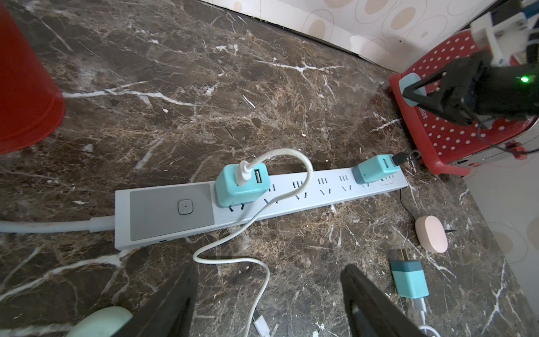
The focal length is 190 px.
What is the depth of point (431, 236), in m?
0.330
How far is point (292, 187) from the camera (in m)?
0.231
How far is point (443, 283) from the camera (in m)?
0.339
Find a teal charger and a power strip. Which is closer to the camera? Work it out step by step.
Teal charger: at (377, 167), depth ≈ 25.4 cm
Power strip: at (161, 213), depth ≈ 16.2 cm
Compare the depths: 16.2 < 25.4
Closer to the camera: power strip
